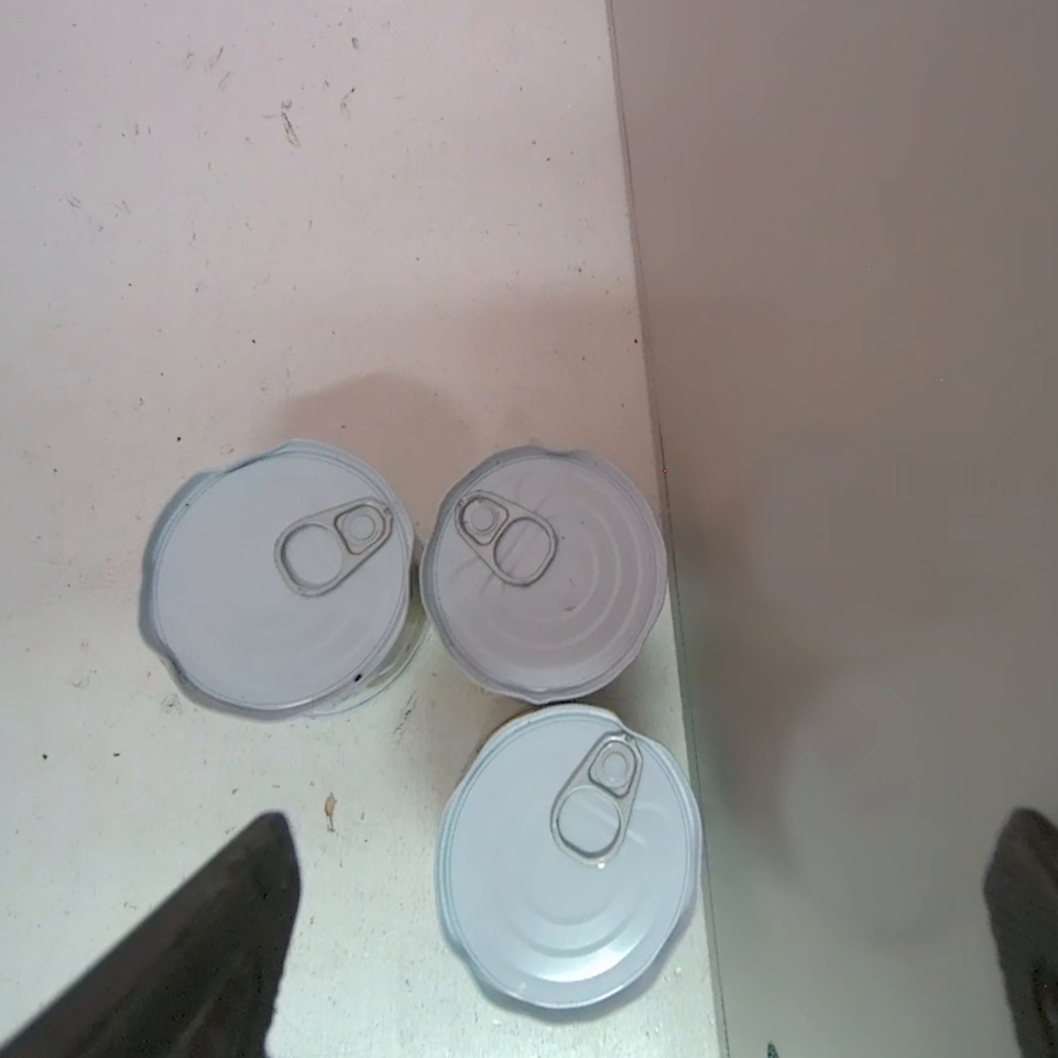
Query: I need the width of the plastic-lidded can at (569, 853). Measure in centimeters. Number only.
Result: 7.2
